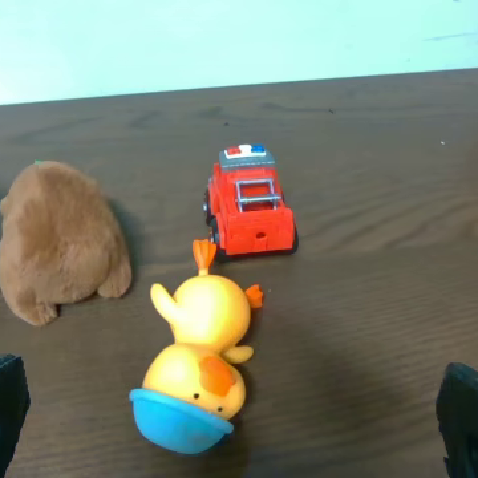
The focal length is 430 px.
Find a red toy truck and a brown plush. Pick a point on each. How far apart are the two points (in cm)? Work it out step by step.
Red toy truck: at (250, 210), depth: about 30.4 cm
Brown plush: at (60, 256), depth: about 27.7 cm
Gap across the image: about 12.8 cm
Depth gap = 30.4 - 27.7 = 2.7 cm
Distance = sqrt(gap across the image^2 + depth gap^2) = sqrt(12.8^2 + 2.7^2) = 13.1 cm
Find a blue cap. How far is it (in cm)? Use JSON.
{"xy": [182, 421], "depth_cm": 20.2}
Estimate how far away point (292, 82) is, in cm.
60.4
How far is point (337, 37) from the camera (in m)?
0.578
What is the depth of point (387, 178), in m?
0.424
